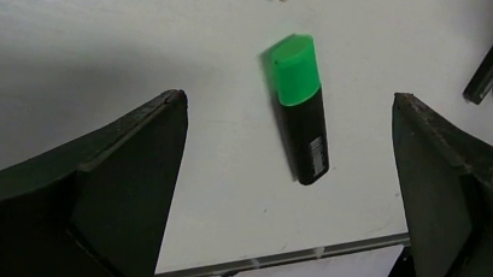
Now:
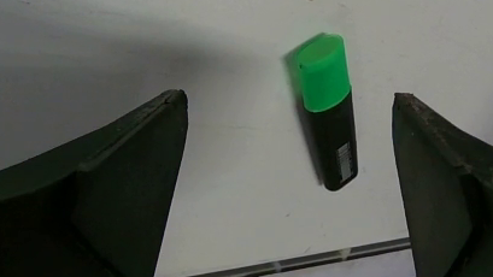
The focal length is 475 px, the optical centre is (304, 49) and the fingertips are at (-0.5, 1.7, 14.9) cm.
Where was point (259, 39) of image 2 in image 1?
[238, 38]
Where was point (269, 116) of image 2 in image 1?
[246, 111]
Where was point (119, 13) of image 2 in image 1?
[115, 11]
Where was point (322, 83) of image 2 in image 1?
[295, 78]
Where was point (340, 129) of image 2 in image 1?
[312, 123]
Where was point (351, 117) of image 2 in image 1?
[322, 112]
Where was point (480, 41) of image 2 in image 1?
[434, 46]
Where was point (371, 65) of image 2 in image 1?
[338, 66]
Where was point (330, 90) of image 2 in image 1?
[302, 85]
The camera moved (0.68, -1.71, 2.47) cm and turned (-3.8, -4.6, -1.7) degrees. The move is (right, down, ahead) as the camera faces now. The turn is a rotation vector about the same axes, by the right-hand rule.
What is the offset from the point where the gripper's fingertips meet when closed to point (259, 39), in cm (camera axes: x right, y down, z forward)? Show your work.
Same point in image 1: (238, 38)
Lens distortion: small
Without the rotation = (238, 38) rotated by (3.8, 4.6, 1.7) degrees = (277, 5)
Shift in y = 5 − 39 = -34 px
Pixels from centre = 5 − 49 = -44 px
Depth = (focal length × move down − pixels from centre × move ahead) ÷ shift = (475 × (-1.71) − (-44) × 2.47) ÷ (-34) = (-812.25 − (-108.68)) ÷ (-34) = -703.57 ÷ (-34) = 20.7 cm
Right of the camera = (x − centre x) × depth ÷ focal length = (259 − 304) × 20.7 ÷ 475 = -2.0 cm
Down from the camera = (y − centre y) × depth ÷ focal length = (39 − 49) × 20.7 ÷ 475 = -0.4 cm
Offset = (right, down, depth) − fingertips = (-2.0, -0.4, 20.7) − (-0.5, 1.7, 14.9) = (-1.5, -2.1, 5.8) cm
Between the fingers? no
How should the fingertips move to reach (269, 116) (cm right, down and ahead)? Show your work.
Same point in image 1: (246, 111)
Lens distortion: small
Without the rotation = (246, 111) rotated by (3.8, 4.6, 1.7) degrees = (283, 78)
Shift in y = 78 − 116 = -38 px
Pixels from centre = 78 − 49 = 29 px
Depth = (focal length × move down − pixels from centre × move ahead) ÷ shift = (475 × (-1.71) − 29 × 2.47) ÷ (-38) = (-812.25 − 71.63) ÷ (-38) = -883.88 ÷ (-38) = 23.3 cm
Right of the camera = (x − centre x) × depth ÷ focal length = (269 − 304) × 23.3 ÷ 475 = -1.7 cm
Down from the camera = (y − centre y) × depth ÷ focal length = (116 − 49) × 23.3 ÷ 475 = 3.3 cm
Offset = (right, down, depth) − fingertips = (-1.7, 3.3, 23.3) − (-0.5, 1.7, 14.9) = (-1.2, 1.6, 8.4) cm
Between the fingers? no
